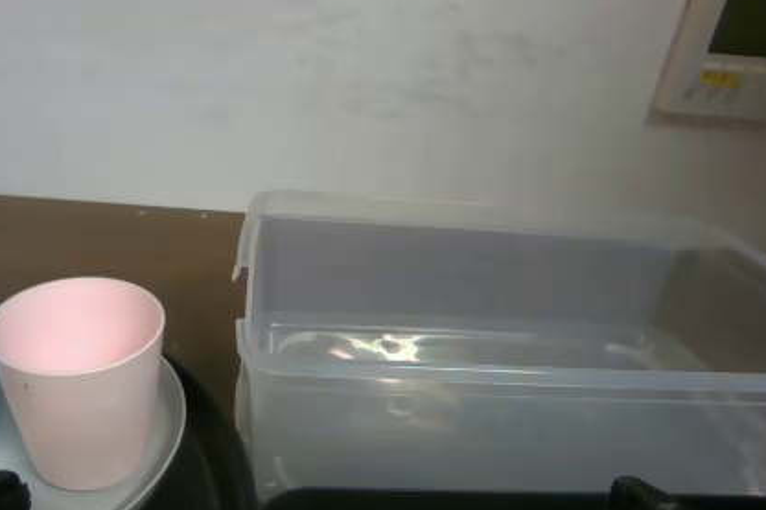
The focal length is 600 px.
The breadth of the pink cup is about 2.5 in.
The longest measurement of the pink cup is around 4.0 in.
